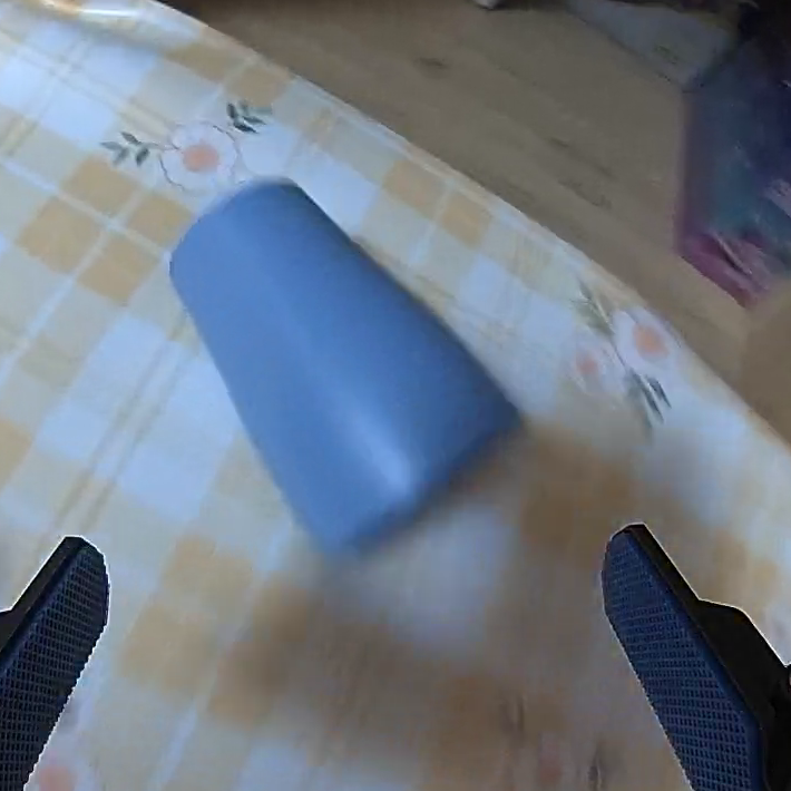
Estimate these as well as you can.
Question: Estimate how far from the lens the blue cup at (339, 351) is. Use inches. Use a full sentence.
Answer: The blue cup at (339, 351) is at a depth of 7.4 in.

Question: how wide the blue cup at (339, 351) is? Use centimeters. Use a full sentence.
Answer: The blue cup at (339, 351) is approximately 6.5 cm in width.

